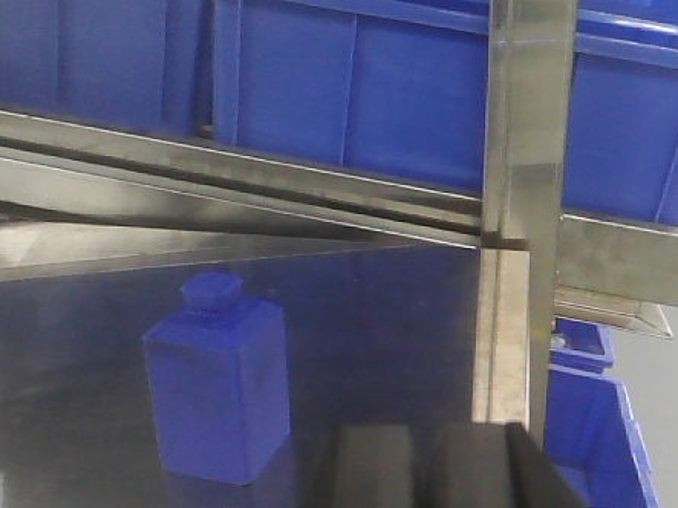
(1) Hey, how wide's the identical twin block?
Solution: around 6.0 centimetres
(2) The identical twin block, length end to end?
Solution: around 9.5 centimetres
(3) The identical twin block or the steel post: which one is nearer the camera?
Solution: the identical twin block
